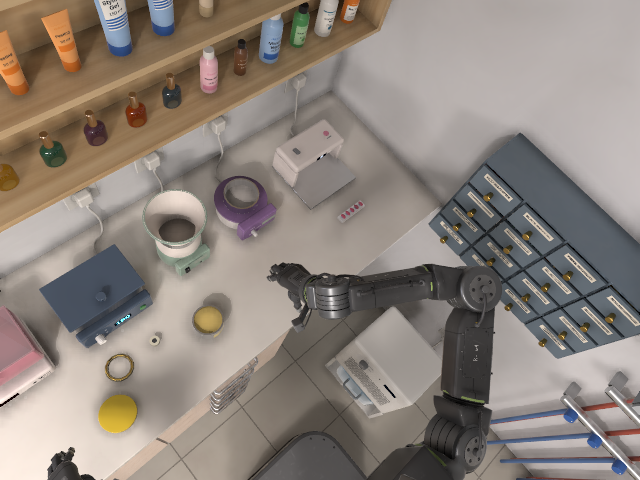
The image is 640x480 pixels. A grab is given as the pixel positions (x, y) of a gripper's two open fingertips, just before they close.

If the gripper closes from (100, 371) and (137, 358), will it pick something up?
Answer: Yes

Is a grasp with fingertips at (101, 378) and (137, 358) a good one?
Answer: Yes

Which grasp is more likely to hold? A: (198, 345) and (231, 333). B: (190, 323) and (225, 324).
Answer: B

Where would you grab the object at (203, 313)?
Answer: [[190, 325], [225, 323]]

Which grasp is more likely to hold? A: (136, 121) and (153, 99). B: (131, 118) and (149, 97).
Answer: B

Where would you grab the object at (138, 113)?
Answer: [[119, 105], [149, 106]]

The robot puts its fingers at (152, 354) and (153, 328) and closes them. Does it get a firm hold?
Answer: Yes

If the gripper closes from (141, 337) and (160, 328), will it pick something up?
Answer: No

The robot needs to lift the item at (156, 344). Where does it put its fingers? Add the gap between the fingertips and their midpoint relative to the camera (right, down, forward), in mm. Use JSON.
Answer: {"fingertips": [[145, 345], [164, 336]], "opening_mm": 49, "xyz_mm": [-419, 258, 1223]}

